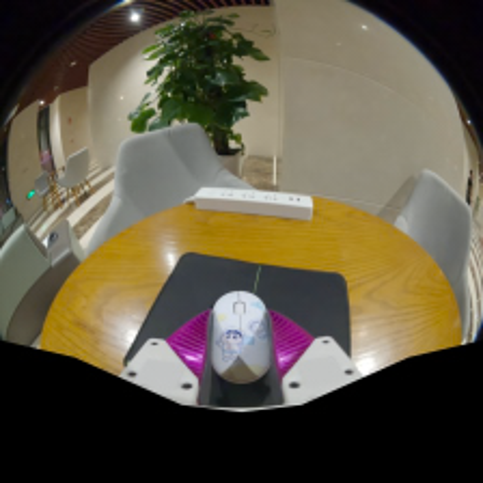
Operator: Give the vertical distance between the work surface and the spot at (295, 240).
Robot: 0.000 meters
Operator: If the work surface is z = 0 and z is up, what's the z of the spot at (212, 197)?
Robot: 0.028 meters
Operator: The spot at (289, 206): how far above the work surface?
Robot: 0.024 meters
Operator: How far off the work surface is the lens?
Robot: 0.200 meters
